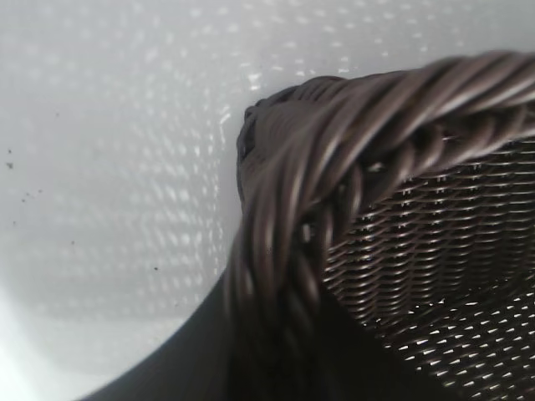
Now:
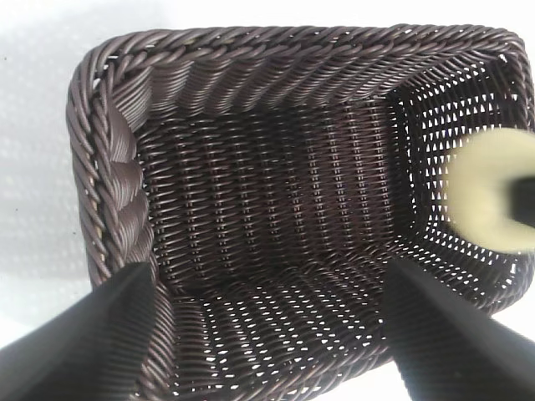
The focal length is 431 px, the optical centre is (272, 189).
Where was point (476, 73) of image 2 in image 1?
out of view
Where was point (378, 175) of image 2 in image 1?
out of view
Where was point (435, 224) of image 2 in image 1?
out of view
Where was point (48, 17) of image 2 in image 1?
out of view
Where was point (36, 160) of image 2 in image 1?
[98, 163]
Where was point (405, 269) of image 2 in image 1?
on the gripper
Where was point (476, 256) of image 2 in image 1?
out of view
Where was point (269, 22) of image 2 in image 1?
out of view
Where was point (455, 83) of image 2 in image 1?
out of view
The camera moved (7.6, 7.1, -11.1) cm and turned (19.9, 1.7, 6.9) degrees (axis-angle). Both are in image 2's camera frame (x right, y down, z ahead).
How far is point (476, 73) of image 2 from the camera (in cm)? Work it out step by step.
In image 1: out of view, so can't triangulate
Estimated depth ~ 30.7 cm
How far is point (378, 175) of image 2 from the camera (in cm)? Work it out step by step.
In image 1: out of view, so can't triangulate
Estimated depth ~ 36.1 cm
